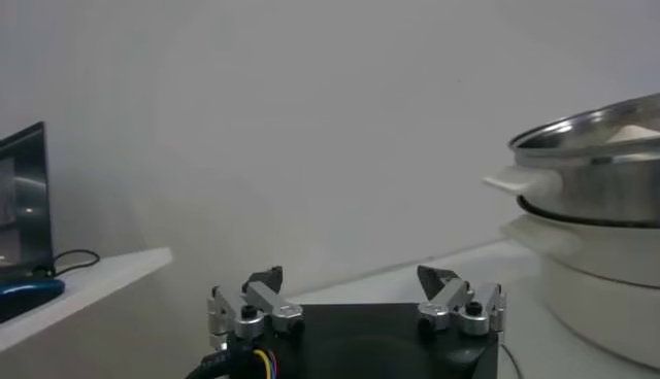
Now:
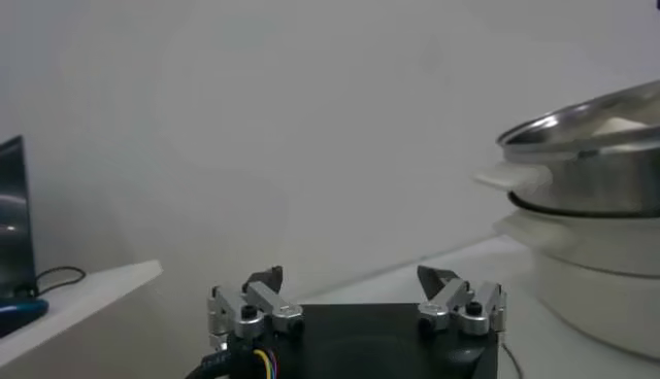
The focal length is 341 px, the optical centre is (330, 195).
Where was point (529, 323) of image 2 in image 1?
[532, 328]
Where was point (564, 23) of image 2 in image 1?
[585, 26]
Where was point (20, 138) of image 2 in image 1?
[41, 124]
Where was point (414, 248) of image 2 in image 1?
[420, 248]
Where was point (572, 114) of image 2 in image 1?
[587, 120]
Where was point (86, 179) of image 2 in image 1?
[102, 166]
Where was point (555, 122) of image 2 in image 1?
[569, 127]
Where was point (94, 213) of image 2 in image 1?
[109, 200]
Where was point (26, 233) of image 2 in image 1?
[45, 215]
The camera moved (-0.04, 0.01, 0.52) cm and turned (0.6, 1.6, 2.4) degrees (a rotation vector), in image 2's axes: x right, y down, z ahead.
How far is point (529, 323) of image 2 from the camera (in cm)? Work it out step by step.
In image 1: (532, 328)
Lens distortion: small
Corrected for the turn = (532, 328) rotated by (-0.6, -1.6, -2.4) degrees = (525, 322)
Parallax in x = 525 - 529 = -4 px, too small to triangulate
Depth ≈ 39.3 cm
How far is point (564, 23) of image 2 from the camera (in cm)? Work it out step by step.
In image 1: (585, 26)
Lens distortion: small
Corrected for the turn = (585, 26) rotated by (-0.6, -1.6, -2.4) degrees = (562, 24)
Parallax in x = 562 - 564 = -2 px, too small to triangulate
Depth ≈ 60.6 cm
